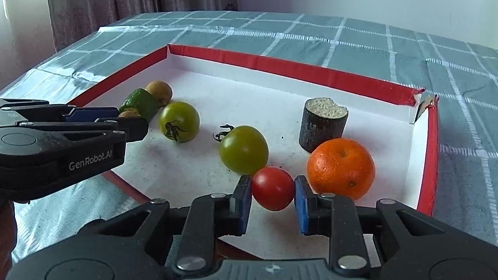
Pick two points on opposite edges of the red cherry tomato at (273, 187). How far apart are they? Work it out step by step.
Physical size ≈ 2.3 cm
Edges: (273, 166), (273, 210)
Size in pixels = 210 - 166 = 44 px
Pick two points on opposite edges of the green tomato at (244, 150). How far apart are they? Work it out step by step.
Physical size ≈ 3.4 cm
Edges: (224, 164), (263, 137)
Size in pixels = √((263 - 224)² + (164 - 137)²) = 47 px
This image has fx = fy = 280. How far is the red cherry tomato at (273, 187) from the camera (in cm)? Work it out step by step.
Depth = focal length × physical size / size in pixels = 280 × 2.3 / 44 = 14.6 cm
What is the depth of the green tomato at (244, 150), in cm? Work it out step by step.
Depth = focal length × physical size / size in pixels = 280 × 3.4 / 47 = 20.3 cm
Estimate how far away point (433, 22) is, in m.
0.84
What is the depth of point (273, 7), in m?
1.21
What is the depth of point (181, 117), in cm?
21.5
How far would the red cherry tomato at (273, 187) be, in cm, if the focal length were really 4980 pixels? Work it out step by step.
Depth = focal length × physical size / size in pixels = 4980 × 2.3 / 44 = 260.3 cm
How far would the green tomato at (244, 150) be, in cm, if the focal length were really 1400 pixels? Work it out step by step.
Depth = focal length × physical size / size in pixels = 1400 × 3.4 / 47 = 101.3 cm
